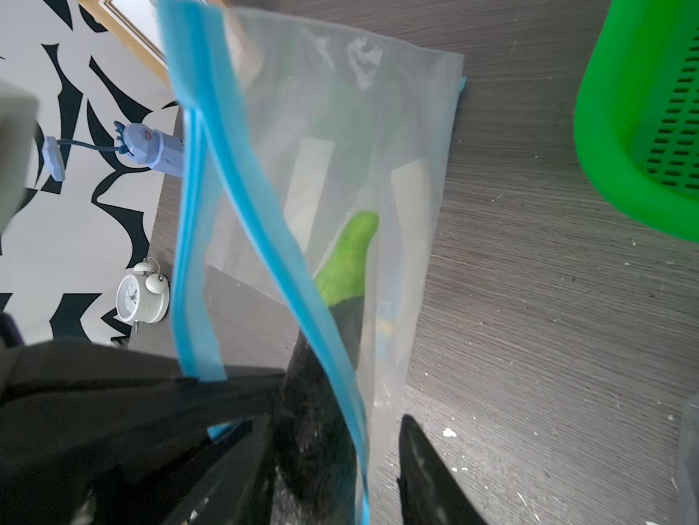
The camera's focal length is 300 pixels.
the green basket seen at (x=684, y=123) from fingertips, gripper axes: 0.229 m to the right, 0.070 m up and 0.159 m forward
